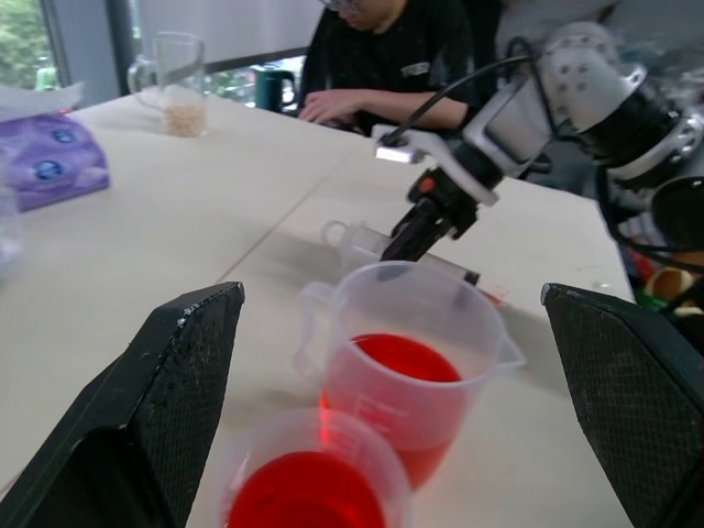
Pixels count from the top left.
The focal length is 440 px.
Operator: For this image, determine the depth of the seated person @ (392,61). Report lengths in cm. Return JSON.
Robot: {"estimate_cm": 102.9}
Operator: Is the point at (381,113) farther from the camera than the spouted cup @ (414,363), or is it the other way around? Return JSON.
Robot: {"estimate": "point at (381,113)"}
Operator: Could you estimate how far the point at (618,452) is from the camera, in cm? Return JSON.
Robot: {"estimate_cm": 7.3}
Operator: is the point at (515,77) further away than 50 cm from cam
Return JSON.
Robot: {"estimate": false}
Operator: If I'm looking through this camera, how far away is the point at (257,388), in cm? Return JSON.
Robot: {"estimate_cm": 28.4}
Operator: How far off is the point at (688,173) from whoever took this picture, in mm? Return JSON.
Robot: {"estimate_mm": 303}
